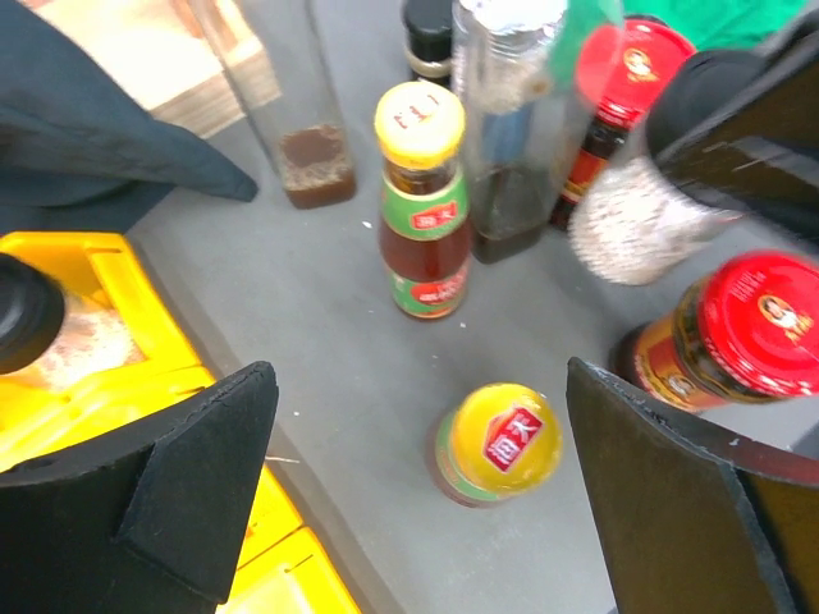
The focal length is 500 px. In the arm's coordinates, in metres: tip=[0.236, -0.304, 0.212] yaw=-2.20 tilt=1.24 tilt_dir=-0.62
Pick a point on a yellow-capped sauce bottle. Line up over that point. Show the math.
Yellow-capped sauce bottle: at (499, 444)
Going straight down, the gripper lands at: (428, 443)
Error right in the picture: about 0.024 m
Error up in the picture: about -0.021 m
Picture right, in the arm's axes = (cos(yaw), sin(yaw)) = (cos(-2.20), sin(-2.20)) = (-0.589, -0.808)
Picture up, in the arm's axes = (-sin(yaw), cos(yaw)) = (0.808, -0.589)
Move = error right * picture right + error up * picture up = 0.024 * (-0.589, -0.808) + (-0.021) * (0.808, -0.589) = (-0.031, -0.007) m
Goal = tip + move = (0.236, -0.304) + (-0.031, -0.007) = (0.205, -0.311) m
Distance to move = sqrt((-0.031)^2 + (-0.007)^2) = 0.032 m
Lined up before moving (within 0.02 m)? 0.032 >= 0.02, so no
